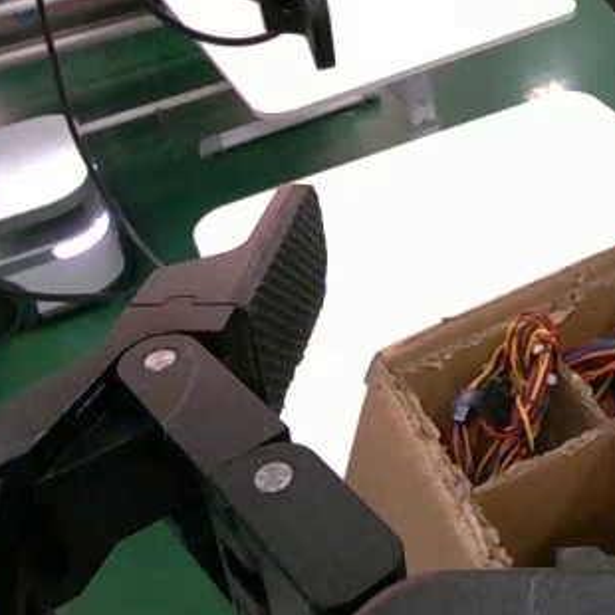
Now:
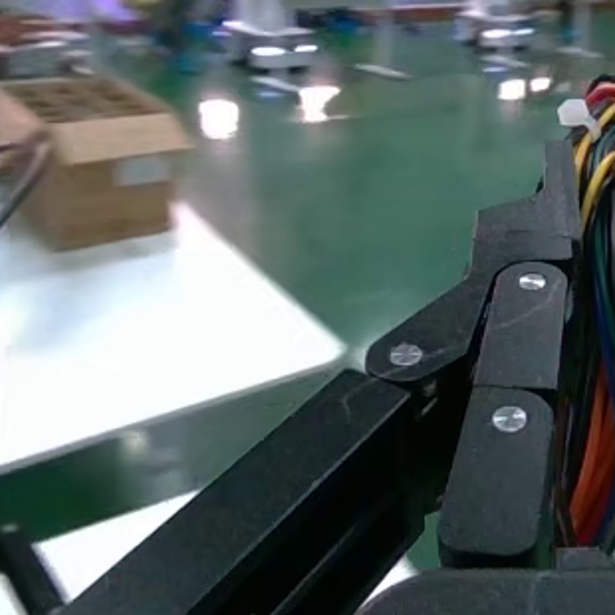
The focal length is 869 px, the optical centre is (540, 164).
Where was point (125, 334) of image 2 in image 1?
[361, 15]
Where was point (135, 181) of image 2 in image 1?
out of view
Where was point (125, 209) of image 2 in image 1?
out of view
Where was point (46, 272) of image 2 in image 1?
out of view
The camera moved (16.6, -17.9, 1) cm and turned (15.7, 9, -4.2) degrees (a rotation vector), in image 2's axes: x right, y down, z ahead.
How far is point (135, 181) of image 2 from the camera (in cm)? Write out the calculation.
In image 1: out of view, so can't triangulate
Depth ≈ 189.4 cm
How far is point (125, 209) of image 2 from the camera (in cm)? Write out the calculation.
In image 1: out of view, so can't triangulate
Depth ≈ 190.5 cm
